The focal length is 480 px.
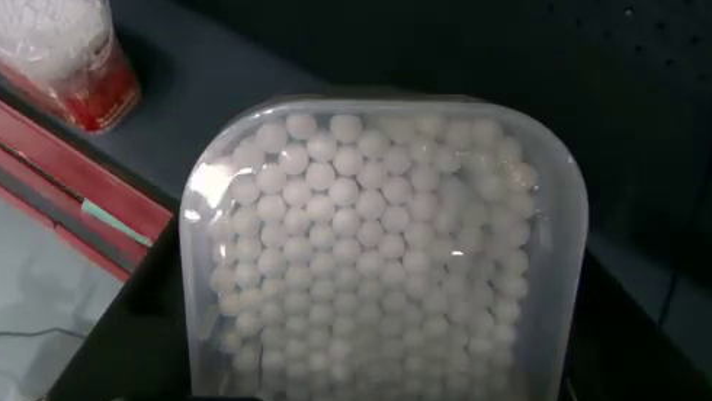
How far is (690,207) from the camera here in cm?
34.2

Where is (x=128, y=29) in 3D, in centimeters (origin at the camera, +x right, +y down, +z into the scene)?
(-17.7, -13.2, 35.8)

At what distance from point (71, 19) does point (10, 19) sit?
0.04m

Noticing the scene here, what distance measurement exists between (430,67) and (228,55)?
15.3 centimetres

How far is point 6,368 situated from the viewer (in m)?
1.12

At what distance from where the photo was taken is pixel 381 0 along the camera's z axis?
394mm

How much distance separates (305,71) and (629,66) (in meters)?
0.25

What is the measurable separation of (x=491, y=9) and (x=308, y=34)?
0.15m

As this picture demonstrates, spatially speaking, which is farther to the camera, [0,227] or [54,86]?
[0,227]

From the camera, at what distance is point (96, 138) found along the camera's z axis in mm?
318

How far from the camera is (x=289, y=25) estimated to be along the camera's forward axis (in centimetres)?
37.3

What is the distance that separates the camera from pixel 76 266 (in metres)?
1.20

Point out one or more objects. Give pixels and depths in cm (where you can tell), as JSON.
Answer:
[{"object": "held tub", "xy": [378, 250]}, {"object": "shelf", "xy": [220, 70], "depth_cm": 35.0}]

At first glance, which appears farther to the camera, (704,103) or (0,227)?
(0,227)

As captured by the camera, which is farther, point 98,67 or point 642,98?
point 642,98

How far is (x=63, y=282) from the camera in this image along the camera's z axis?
1186mm

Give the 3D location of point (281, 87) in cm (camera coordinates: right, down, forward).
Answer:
(-5.6, -8.2, 34.8)

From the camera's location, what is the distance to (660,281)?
0.32 meters
